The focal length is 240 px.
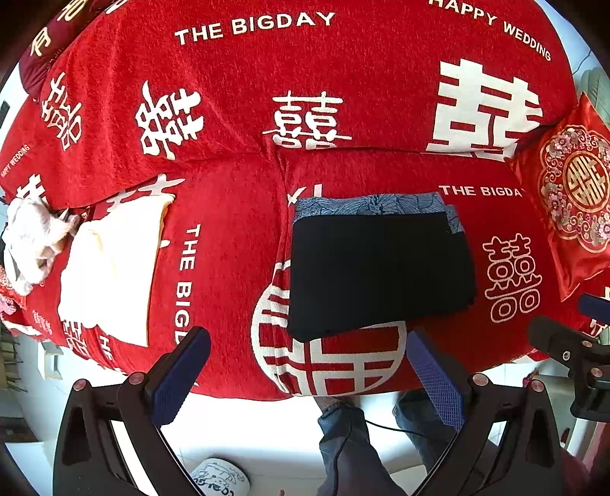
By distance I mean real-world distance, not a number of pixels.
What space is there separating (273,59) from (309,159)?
9.97 inches

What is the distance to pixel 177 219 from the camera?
18.89 inches

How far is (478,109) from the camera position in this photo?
35.8cm

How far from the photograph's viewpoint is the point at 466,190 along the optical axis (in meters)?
0.426

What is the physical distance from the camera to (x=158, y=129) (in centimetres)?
40.4

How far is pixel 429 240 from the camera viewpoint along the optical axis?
12.73 inches

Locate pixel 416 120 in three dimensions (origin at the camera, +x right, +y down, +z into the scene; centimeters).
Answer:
(23.5, -30.0, 40.3)

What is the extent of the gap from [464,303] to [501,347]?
0.196 meters

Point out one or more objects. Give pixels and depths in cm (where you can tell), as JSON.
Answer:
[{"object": "pale yellow folded cloth", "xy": [111, 271], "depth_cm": 43.9}, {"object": "crumpled white cloth", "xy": [32, 237]}, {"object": "pants", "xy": [378, 271], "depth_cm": 32.1}]

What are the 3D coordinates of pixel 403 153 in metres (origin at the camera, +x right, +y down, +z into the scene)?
(0.228, -0.253, 0.483)

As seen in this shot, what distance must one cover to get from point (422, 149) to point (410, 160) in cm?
4.2

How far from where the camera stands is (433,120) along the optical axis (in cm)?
39.8

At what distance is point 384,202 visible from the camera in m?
0.356

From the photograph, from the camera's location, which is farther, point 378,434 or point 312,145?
point 378,434

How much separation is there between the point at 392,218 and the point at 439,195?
0.099 m

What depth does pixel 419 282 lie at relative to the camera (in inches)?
12.15

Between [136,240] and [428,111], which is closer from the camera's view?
[428,111]
